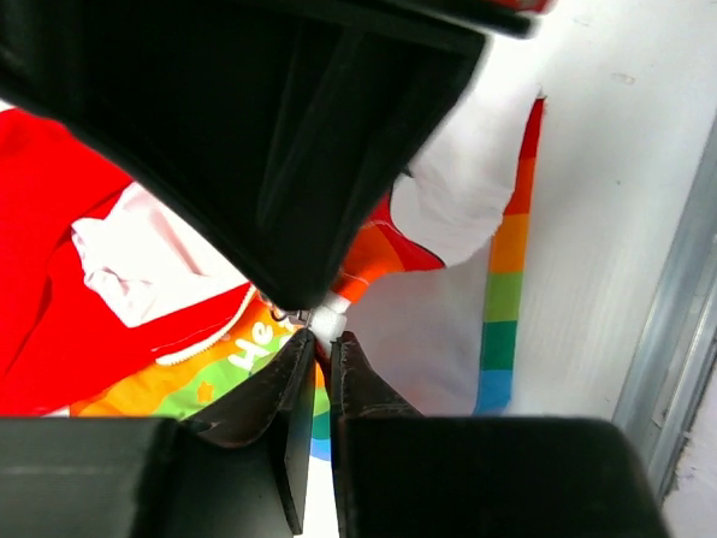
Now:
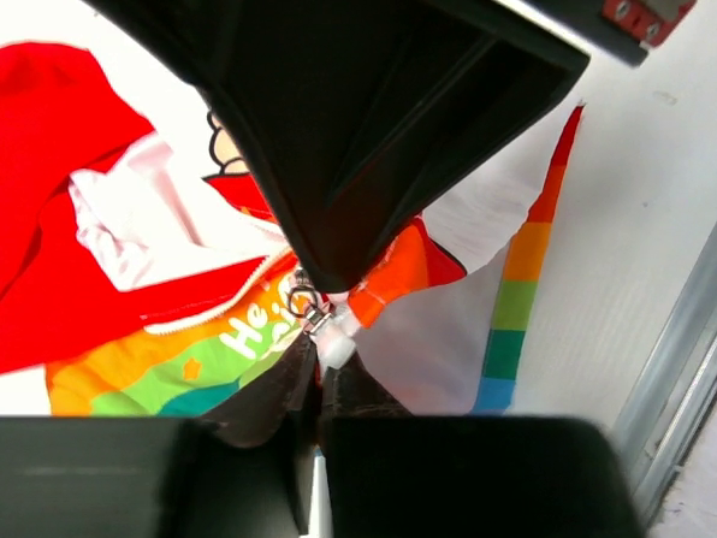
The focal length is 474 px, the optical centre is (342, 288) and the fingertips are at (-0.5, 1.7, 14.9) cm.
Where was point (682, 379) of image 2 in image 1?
[680, 347]
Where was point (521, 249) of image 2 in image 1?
[502, 243]
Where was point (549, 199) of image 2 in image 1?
[523, 191]
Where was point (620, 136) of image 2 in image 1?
[584, 122]
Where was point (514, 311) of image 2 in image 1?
[504, 302]
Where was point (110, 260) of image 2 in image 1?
[117, 300]
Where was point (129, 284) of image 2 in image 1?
[137, 320]
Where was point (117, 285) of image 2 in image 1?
[126, 322]
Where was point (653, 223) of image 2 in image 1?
[630, 200]
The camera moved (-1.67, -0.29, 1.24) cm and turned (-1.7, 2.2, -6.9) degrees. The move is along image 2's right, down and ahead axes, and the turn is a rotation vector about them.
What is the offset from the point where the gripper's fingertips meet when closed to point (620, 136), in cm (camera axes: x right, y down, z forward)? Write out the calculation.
In image 1: (584, 122)
Lens distortion: small
With the camera's turn undone = (584, 122) rotated by (1.7, -2.2, 6.9) degrees = (582, 139)
Parallax in x = 582 - 620 = -38 px
Pixels from centre = 582 - 342 = 240 px
Depth = (focal length * move right - pixels from centre * move ahead) / parallax = (474 * (-1.67) - 240 * 1.24) / (-38) = (-791.58 - 297.6) / (-38) = -1089.18 / (-38) = 28.7 cm
Right of the camera ~ 17.1 cm
Down from the camera ~ -9.3 cm
From the fingertips = (right, down, depth) - fingertips = (17.1, -9.3, 28.7) - (-0.5, 1.7, 14.9) = (17.6, -11.0, 13.8) cm
Would the fingertips close on that exact spot? no
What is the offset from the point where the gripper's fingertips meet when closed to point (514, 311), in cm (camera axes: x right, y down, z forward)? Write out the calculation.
In image 1: (504, 302)
Lens distortion: small
With the camera's turn undone = (504, 302) rotated by (1.7, -2.2, 6.9) degrees = (482, 306)
Parallax in x = 482 - 514 = -32 px
Pixels from centre = 482 - 342 = 140 px
Depth = (focal length * move right - pixels from centre * move ahead) / parallax = (474 * (-1.67) - 140 * 1.24) / (-32) = (-791.58 - 173.6) / (-32) = -965.18 / (-32) = 30.2 cm
Right of the camera = (x - centre x) * depth / focal length = (514 - 342) * 30.2 / 474 = 11.0 cm
Down from the camera = (y - centre y) * depth / focal length = (311 - 288) * 30.2 / 474 = 1.5 cm
From the fingertips = (right, down, depth) - fingertips = (11.0, 1.5, 30.2) - (-0.5, 1.7, 14.9) = (11.5, -0.2, 15.3) cm
Would the fingertips close on that exact spot? no
